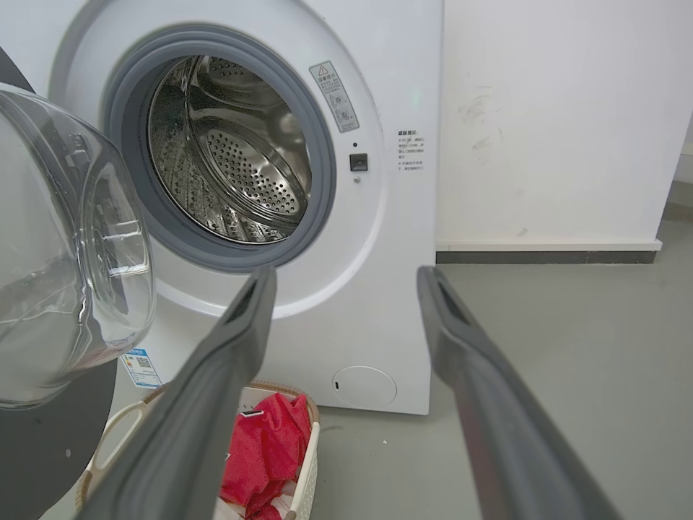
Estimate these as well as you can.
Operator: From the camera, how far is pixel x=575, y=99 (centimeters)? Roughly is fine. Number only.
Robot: 87
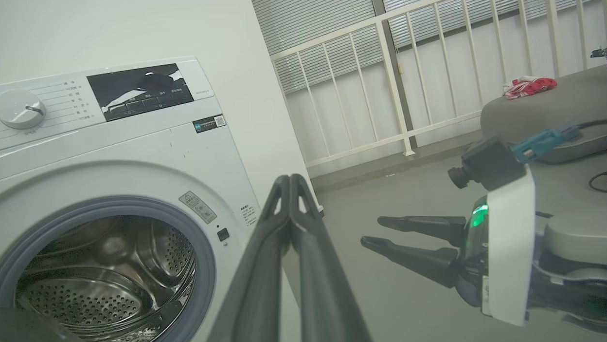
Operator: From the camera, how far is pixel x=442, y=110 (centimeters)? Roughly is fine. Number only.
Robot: 177
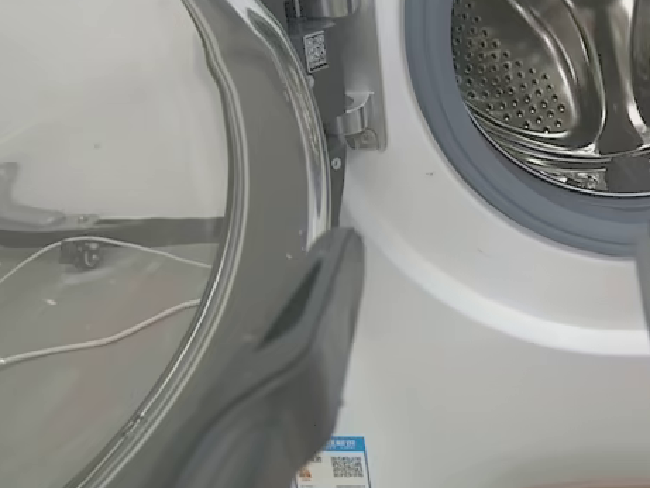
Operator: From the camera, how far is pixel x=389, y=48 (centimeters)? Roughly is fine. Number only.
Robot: 46
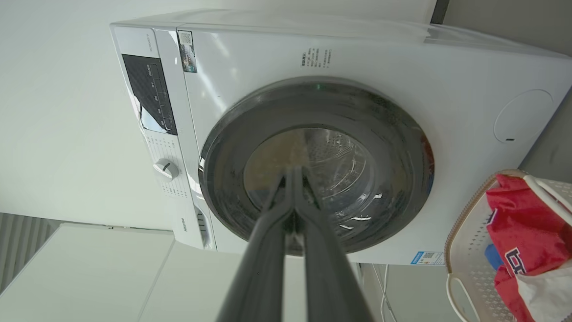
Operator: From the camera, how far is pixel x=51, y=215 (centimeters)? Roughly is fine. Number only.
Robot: 150
